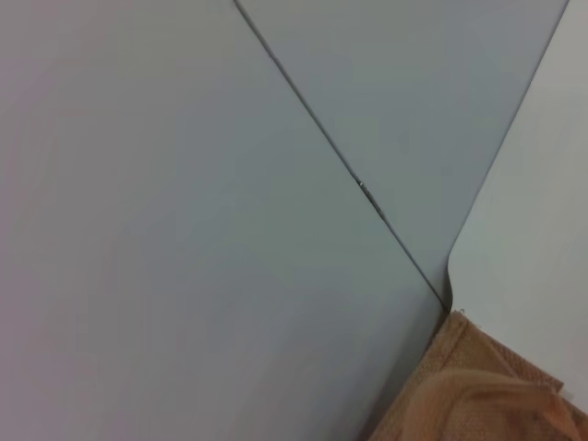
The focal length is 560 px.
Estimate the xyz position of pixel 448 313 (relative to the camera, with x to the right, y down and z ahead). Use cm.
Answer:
(14.3, 8.7, 52.7)

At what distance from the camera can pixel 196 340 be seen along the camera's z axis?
344mm

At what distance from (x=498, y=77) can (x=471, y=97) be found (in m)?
0.049

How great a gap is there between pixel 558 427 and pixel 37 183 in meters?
0.341

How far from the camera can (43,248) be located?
27.9cm

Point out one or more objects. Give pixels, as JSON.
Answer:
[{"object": "handbag", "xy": [479, 397]}]

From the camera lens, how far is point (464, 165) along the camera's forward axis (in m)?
0.512

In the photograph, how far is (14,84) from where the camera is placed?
0.258 meters

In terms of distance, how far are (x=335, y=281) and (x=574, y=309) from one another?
18.1 centimetres

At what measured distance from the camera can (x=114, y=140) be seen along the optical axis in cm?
29.1

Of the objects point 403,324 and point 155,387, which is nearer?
point 155,387

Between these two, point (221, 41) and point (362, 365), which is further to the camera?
point (362, 365)

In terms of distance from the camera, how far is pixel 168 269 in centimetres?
32.4

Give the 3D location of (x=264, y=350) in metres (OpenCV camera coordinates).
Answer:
(-0.020, 0.088, 0.382)

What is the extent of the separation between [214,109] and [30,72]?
0.326 feet

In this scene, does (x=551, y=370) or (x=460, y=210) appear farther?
(x=460, y=210)

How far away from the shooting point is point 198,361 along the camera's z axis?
1.138ft

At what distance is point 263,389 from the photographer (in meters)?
0.385
